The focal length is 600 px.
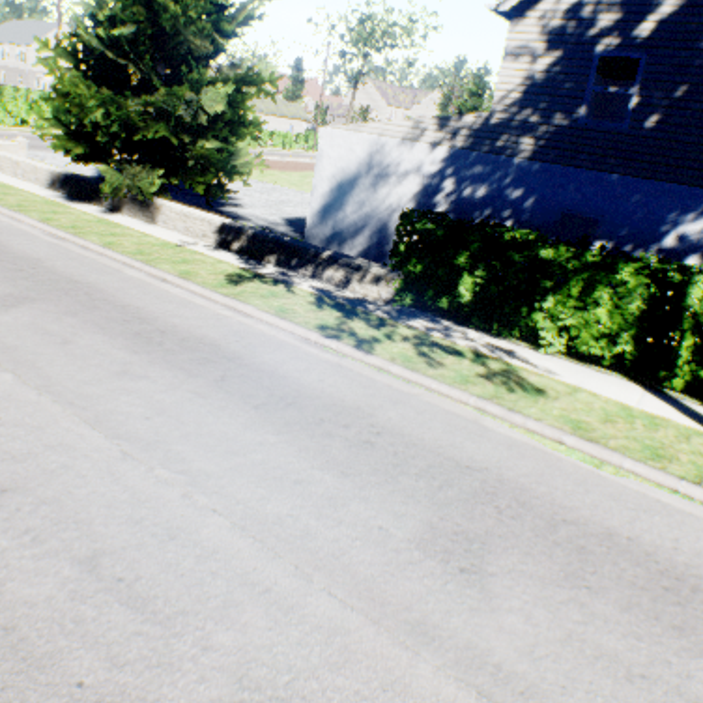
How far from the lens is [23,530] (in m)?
5.17

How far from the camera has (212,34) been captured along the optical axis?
15717 mm

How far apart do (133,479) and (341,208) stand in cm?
1240

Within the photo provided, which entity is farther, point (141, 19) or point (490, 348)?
point (141, 19)

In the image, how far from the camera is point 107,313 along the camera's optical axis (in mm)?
9901

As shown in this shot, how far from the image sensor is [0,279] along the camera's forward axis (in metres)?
10.5

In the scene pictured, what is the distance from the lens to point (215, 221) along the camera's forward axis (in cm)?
1497

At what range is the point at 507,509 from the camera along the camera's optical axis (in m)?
6.81

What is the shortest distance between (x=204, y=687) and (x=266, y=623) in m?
0.66

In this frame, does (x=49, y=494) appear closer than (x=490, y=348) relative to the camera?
Yes

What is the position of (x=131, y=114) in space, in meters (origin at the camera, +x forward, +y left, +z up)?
(14.55, 5.77, 6.22)

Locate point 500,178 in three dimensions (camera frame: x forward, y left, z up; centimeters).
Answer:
(1440, -362, 433)

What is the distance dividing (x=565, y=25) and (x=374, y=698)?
13.6 m

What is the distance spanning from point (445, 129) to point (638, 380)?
298 inches

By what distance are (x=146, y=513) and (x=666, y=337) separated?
902cm

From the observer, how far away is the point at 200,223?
15.3m

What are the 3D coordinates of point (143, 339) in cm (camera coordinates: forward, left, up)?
(917, 324, 25)

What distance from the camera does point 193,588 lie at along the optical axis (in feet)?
16.4

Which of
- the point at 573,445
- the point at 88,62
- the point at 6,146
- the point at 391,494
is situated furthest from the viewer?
the point at 6,146

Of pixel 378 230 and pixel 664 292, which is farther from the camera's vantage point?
pixel 378 230

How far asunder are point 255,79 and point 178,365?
37.9 feet

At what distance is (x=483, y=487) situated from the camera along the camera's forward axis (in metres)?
7.13

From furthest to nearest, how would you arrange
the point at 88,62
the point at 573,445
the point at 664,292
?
the point at 88,62 → the point at 664,292 → the point at 573,445
